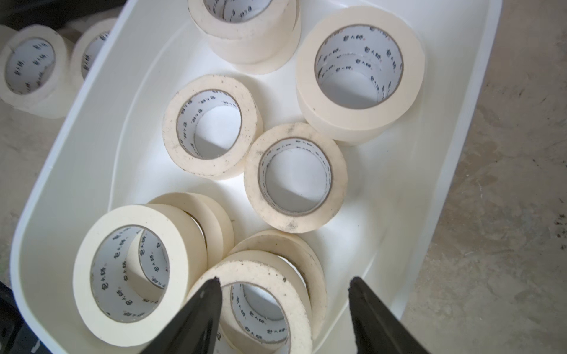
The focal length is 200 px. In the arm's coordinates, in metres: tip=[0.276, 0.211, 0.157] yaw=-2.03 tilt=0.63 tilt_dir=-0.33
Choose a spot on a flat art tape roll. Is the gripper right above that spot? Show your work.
Flat art tape roll: pixel (264, 269)
Spot straight below the gripper: (292, 247)
Offset right in the picture ~ -0.023 m
Offset up in the picture ~ -0.012 m
Picture right, in the arm's axes = (cos(yaw), sin(yaw)) = (cos(-2.03), sin(-2.03)) = (-0.443, -0.896)
Picture up, in the arm's axes = (-sin(yaw), cos(yaw)) = (0.896, -0.443)
Move = offset right * picture right + offset up * picture up = -0.023 * (-0.443, -0.896) + (-0.012) * (0.896, -0.443) = (-0.001, 0.026) m
Target = tip + move = (0.276, 0.211) + (-0.001, 0.026) = (0.275, 0.237) m
Distance to move = sqrt((-0.001)**2 + 0.026**2) = 0.026 m
Lined up (within 0.02 m)? 0.026 >= 0.02, so no
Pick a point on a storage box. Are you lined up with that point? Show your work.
Storage box: pixel (92, 137)
Spot straight below the gripper: (292, 247)
Offset right in the picture ~ -0.209 m
Offset up in the picture ~ 0.103 m
Picture right, in the arm's axes = (cos(yaw), sin(yaw)) = (cos(-2.03), sin(-2.03)) = (-0.443, -0.896)
Picture up, in the arm's axes = (-sin(yaw), cos(yaw)) = (0.896, -0.443)
Move = offset right * picture right + offset up * picture up = -0.209 * (-0.443, -0.896) + 0.103 * (0.896, -0.443) = (0.185, 0.142) m
Target = tip + move = (0.276, 0.211) + (0.185, 0.142) = (0.461, 0.353) m
Distance to move = sqrt(0.185**2 + 0.142**2) = 0.233 m
Lined up (within 0.02 m)? 0.233 >= 0.02, so no
